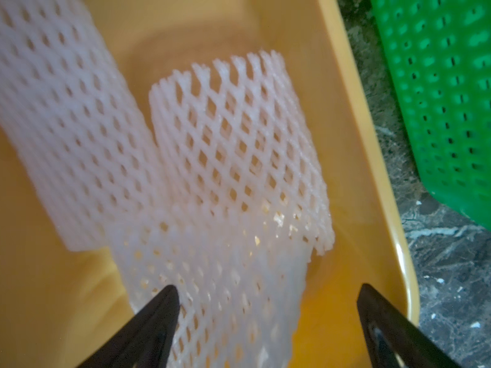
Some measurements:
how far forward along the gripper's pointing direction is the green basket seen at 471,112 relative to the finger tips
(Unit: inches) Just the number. 0.8
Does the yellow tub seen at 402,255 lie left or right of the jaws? right
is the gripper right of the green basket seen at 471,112 Nope.
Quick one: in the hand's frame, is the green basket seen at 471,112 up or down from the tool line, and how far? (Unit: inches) 2.9 up
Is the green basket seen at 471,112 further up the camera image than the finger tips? Yep.
